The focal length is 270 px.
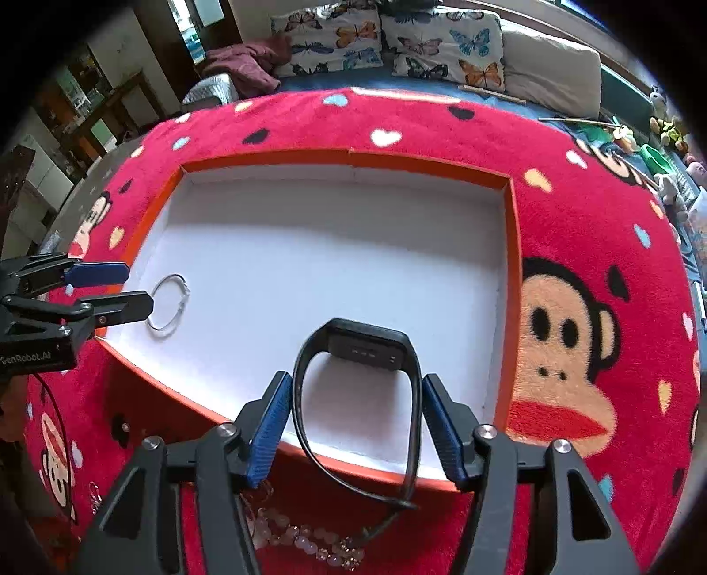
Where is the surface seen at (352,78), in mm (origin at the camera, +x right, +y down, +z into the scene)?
(-12, -1043, 923)

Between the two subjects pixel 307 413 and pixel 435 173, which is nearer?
pixel 307 413

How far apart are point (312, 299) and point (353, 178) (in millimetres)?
99

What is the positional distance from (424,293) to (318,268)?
0.07 m

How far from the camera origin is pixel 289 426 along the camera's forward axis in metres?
0.14

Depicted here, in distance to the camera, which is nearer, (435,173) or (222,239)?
(435,173)

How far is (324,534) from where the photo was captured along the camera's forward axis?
11.2 cm

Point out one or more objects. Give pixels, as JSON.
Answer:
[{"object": "black smartwatch band", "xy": [366, 343]}, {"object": "pink bead bracelet", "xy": [305, 544]}, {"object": "silver hoop earring", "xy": [169, 307]}]

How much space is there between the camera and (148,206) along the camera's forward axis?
23.7cm

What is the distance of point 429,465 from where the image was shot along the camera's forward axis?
12.0cm

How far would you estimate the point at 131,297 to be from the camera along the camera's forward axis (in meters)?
0.12

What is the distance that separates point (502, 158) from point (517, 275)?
15.2 cm

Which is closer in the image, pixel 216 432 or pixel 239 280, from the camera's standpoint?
pixel 216 432

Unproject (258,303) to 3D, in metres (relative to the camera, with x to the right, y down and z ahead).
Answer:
(-0.062, -0.002, 0.168)

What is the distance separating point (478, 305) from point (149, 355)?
9.40 inches

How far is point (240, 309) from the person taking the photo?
0.17 metres

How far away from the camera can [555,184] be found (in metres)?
0.18

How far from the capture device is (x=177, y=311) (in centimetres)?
17.5
